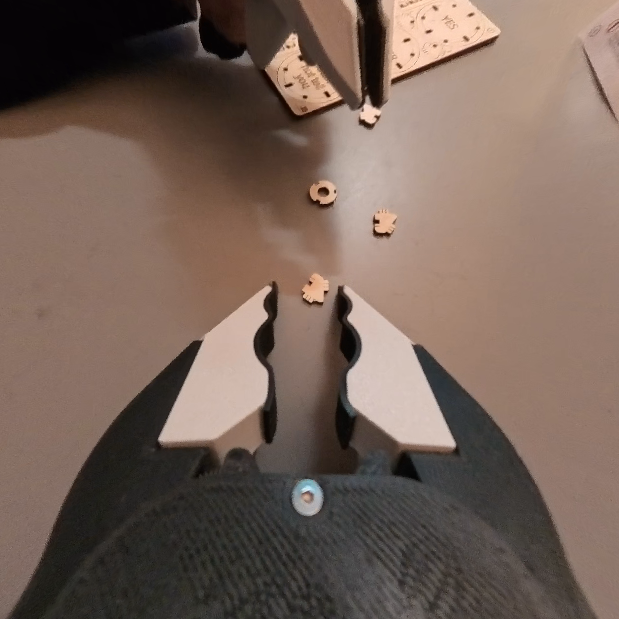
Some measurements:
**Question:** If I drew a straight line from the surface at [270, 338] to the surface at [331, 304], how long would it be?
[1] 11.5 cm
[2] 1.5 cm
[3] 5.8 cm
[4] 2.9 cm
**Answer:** [3] 5.8 cm

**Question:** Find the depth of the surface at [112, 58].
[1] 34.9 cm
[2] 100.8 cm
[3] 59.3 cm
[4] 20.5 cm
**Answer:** [4] 20.5 cm

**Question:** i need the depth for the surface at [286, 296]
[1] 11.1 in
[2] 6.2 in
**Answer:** [2] 6.2 in

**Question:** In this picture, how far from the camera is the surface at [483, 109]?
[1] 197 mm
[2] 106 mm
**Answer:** [1] 197 mm

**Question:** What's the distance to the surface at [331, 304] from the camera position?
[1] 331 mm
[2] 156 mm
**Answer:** [2] 156 mm

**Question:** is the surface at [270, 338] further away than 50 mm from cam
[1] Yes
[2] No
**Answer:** [1] Yes

